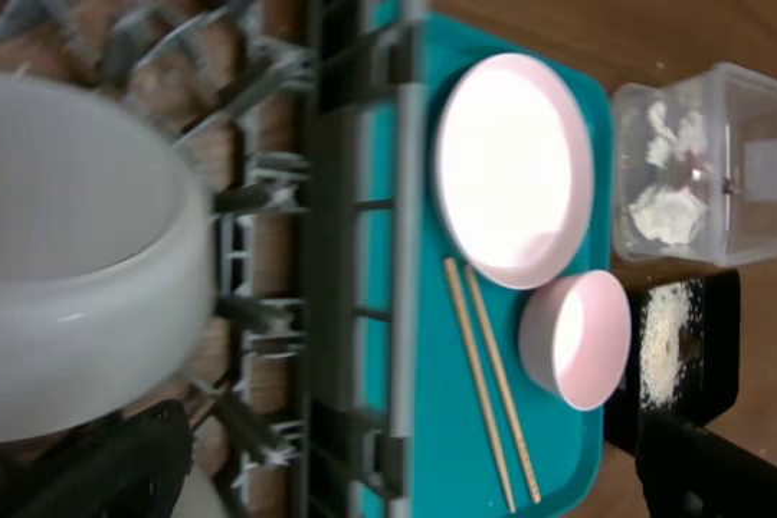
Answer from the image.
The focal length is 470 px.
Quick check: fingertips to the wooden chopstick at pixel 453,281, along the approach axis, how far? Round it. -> About 24cm, forward only.
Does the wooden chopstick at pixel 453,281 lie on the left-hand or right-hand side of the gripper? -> The wooden chopstick at pixel 453,281? right.
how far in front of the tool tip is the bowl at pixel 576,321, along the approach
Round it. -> About 30cm.
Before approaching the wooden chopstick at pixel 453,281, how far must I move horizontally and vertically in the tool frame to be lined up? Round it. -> It's 3cm to the right and 10cm down.
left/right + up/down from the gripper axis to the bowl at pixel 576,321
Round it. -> Go 15cm to the right and 17cm down.
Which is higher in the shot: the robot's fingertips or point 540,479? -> In the shot, the robot's fingertips appear higher than point 540,479.
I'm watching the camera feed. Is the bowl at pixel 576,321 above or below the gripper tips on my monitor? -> In the photo, the bowl at pixel 576,321 is above the gripper tips.
